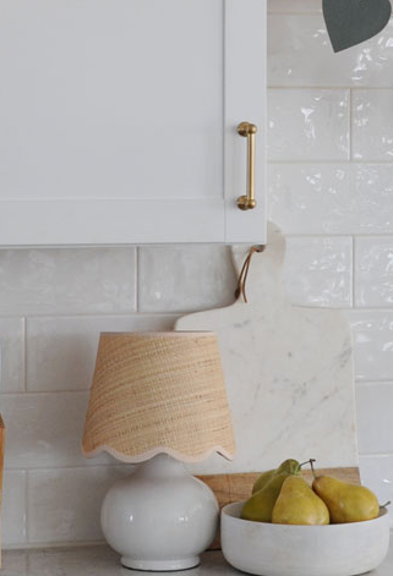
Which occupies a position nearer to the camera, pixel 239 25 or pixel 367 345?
pixel 239 25

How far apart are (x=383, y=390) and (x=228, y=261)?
1.10 feet

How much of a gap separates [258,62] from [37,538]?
81 centimetres

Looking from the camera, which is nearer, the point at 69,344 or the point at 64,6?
the point at 64,6

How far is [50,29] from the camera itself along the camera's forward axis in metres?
1.94

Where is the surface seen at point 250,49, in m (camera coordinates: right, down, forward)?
(0.07, -0.32, 2.00)

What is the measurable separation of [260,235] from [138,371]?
263 mm

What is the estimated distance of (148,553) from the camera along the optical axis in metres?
2.13

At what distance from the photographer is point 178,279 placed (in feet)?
7.67

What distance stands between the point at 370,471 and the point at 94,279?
1.79 ft

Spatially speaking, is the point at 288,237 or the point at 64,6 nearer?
the point at 64,6

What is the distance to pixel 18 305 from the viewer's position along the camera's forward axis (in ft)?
7.51

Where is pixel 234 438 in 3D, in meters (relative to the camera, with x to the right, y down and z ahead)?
(0.06, 0.23, 2.30)

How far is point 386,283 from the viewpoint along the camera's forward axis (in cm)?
242

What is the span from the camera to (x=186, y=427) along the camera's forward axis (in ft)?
6.93

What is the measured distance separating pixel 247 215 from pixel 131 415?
1.08ft

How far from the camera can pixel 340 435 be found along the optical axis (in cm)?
238

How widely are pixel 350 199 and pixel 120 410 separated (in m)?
0.54

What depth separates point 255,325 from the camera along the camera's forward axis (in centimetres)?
235

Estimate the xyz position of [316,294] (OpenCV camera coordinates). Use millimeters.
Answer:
(190, 10, 2393)

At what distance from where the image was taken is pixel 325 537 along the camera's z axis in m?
2.03
